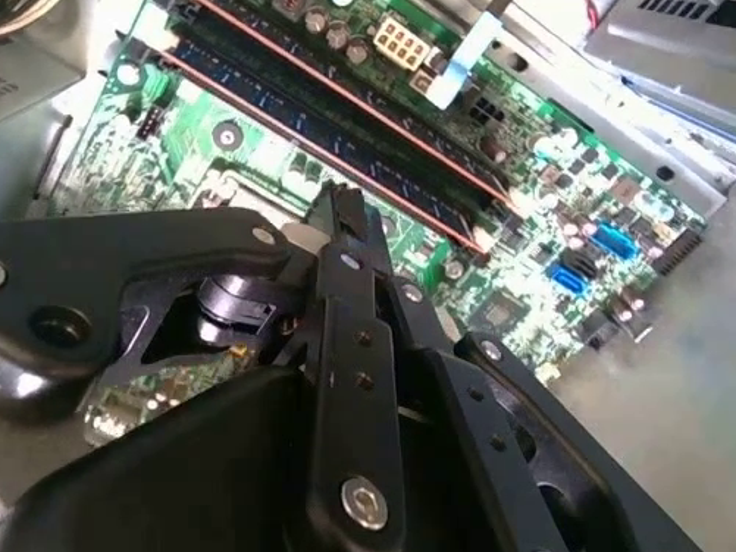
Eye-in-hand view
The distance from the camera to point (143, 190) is nine inches.
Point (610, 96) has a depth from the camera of ten inches.
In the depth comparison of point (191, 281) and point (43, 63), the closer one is point (191, 281).
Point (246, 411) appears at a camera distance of three inches.
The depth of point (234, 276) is four inches.
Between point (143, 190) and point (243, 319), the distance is six inches.
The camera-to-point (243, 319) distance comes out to four inches.
